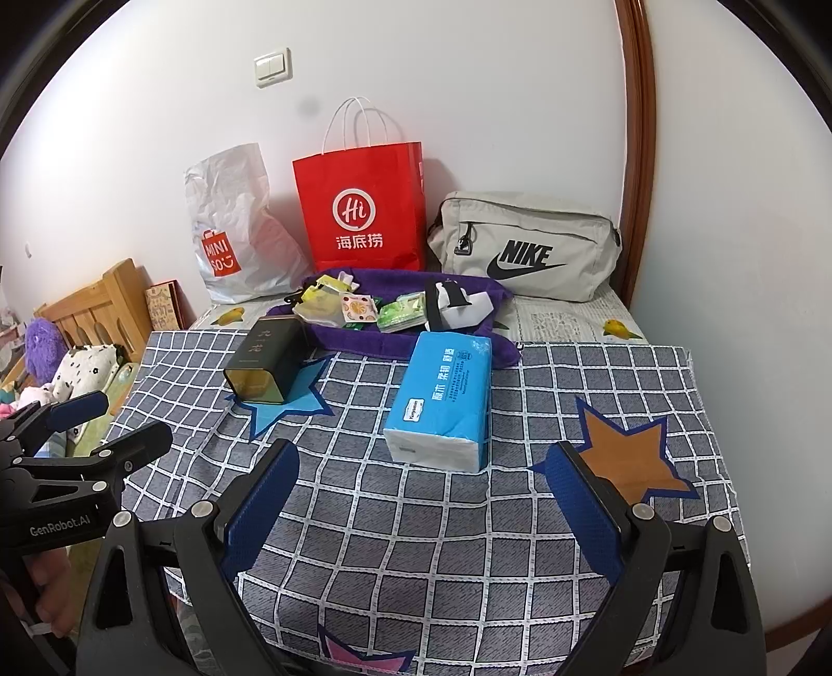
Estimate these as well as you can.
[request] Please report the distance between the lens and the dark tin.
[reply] Depth: 14.1 in.
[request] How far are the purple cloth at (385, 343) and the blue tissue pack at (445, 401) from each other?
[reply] roughly 6.3 in
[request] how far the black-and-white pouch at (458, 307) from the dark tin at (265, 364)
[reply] Around 10.4 in.
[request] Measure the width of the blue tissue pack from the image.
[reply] Something like 3.6 in.
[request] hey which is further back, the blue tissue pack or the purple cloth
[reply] The purple cloth is further away.
